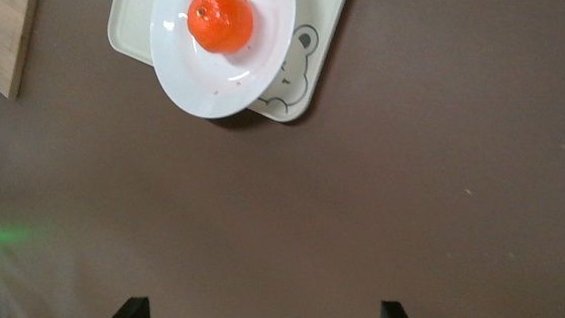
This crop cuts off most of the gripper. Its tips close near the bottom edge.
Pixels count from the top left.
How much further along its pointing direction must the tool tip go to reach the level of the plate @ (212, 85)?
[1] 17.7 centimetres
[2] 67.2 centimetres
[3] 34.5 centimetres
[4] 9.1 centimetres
3
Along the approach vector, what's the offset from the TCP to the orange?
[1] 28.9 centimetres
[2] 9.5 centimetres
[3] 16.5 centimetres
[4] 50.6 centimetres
1
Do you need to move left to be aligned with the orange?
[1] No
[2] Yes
2
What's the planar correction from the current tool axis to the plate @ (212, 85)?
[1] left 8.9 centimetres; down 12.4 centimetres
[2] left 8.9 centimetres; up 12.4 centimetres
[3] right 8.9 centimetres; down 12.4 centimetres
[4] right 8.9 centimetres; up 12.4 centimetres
2
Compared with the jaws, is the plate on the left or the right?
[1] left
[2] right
1
